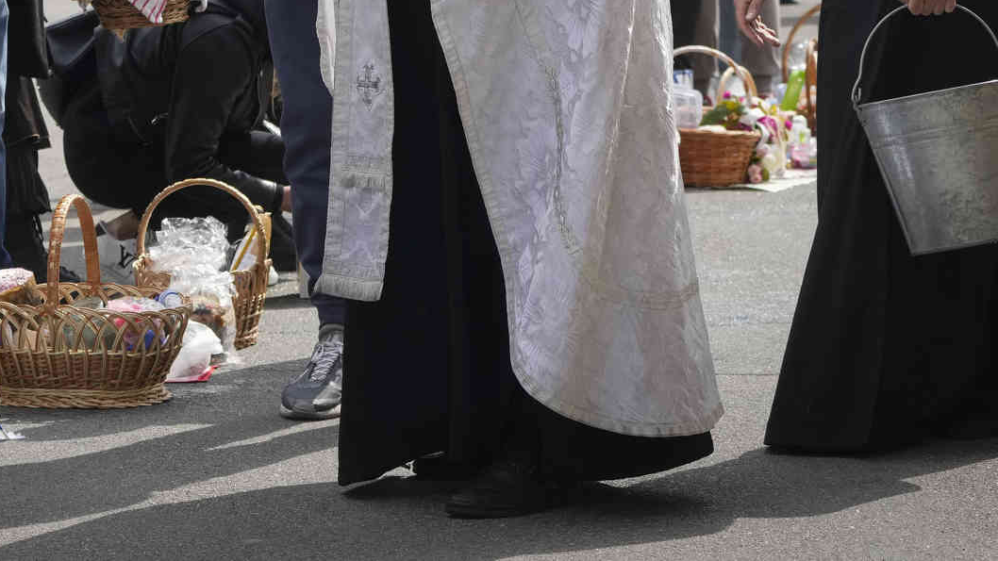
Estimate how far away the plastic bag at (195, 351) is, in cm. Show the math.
Opposite edges: (197, 321), (173, 383)
Physical size ≈ 16.3 cm
Size in the image = √((197 - 173)² + (383 - 321)²) = 66 px
Focal length ≈ 4930 px
Distance from the camera = focal length × physical size / size in the image = 4930 × 16.3 / 66 = 1217.6 cm
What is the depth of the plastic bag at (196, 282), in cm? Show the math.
Opposite edges: (215, 219), (229, 352)
Physical size ≈ 34.3 cm
Size in the image = √((229 - 215)² + (352 - 219)²) = 134 px
Distance from the camera = focal length × physical size / size in the image = 4930 × 34.3 / 134 = 1261.9 cm
